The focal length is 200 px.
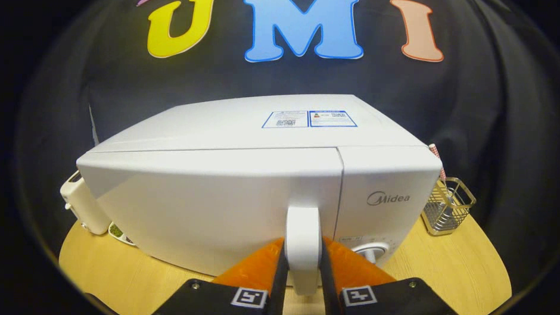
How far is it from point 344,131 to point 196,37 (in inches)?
24.61

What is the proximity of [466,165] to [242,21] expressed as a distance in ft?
2.952

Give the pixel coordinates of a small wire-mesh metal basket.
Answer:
[447, 206]

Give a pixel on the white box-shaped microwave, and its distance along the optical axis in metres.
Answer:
[252, 178], 0.108 metres

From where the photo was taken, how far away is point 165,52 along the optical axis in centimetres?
49.3

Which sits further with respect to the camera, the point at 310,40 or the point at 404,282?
the point at 310,40

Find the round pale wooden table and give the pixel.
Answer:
(442,274)

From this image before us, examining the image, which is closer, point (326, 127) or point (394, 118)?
point (326, 127)

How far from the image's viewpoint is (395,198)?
10.6 cm

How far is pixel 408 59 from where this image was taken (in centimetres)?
40.6

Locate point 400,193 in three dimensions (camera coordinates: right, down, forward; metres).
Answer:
(0.075, 0.026, 0.104)

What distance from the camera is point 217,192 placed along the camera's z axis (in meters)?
0.117

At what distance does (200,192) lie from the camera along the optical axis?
0.392 feet

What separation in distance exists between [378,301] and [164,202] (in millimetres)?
158

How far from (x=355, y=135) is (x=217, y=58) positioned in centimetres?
55.4

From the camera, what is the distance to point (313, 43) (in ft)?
1.473

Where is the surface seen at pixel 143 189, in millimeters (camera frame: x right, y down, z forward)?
(-114, 28, 131)

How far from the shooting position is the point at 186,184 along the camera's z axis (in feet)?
0.388

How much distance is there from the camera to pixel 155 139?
167mm

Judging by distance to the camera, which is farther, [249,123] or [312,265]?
[249,123]

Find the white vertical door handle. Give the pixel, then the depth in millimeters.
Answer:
(302, 247), 101 millimeters
